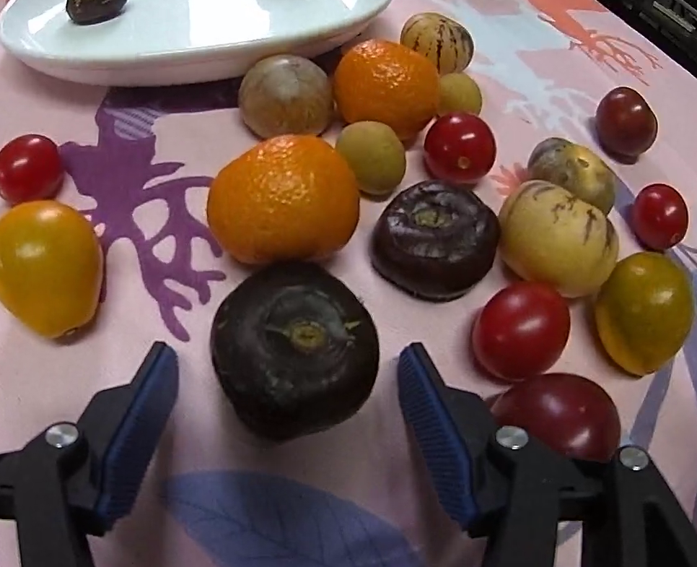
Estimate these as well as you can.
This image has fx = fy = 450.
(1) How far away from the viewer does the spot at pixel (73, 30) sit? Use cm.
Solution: 20.7 centimeters
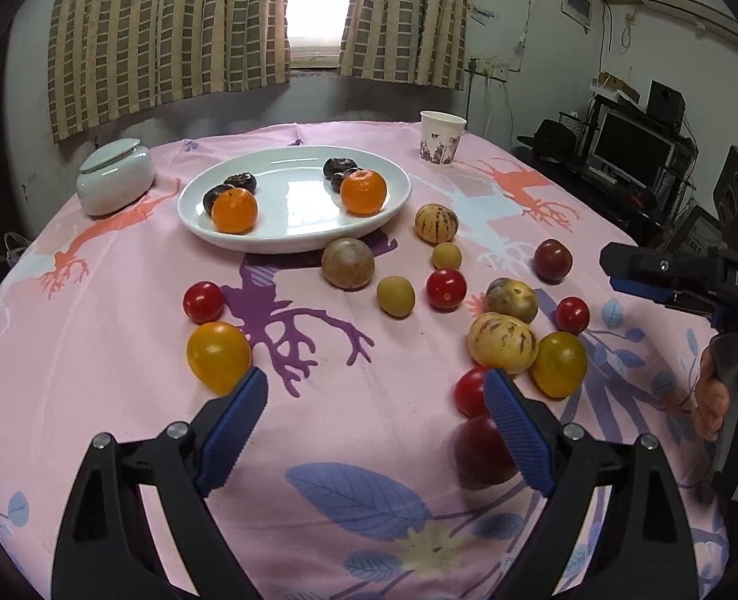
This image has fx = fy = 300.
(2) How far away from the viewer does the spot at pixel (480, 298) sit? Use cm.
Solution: 23.0 centimeters
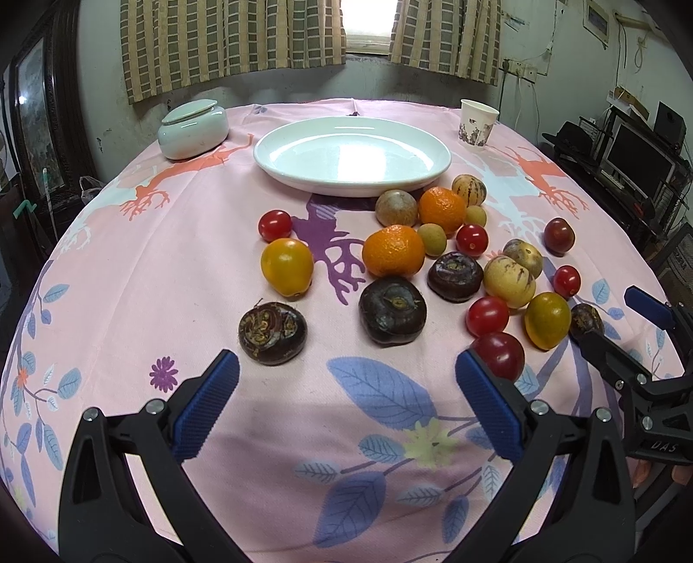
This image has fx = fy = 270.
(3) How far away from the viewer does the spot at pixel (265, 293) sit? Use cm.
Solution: 19.3 centimeters
